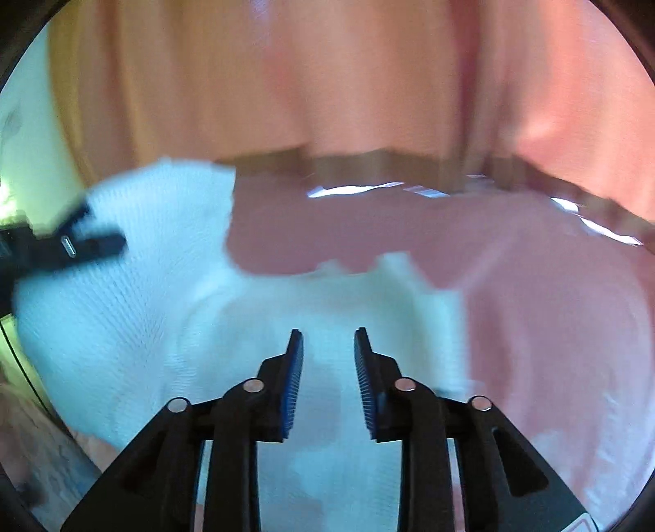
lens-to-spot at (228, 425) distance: 0.058 m
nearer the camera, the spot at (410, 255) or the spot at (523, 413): the spot at (523, 413)
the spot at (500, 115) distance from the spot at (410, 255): 0.303 m
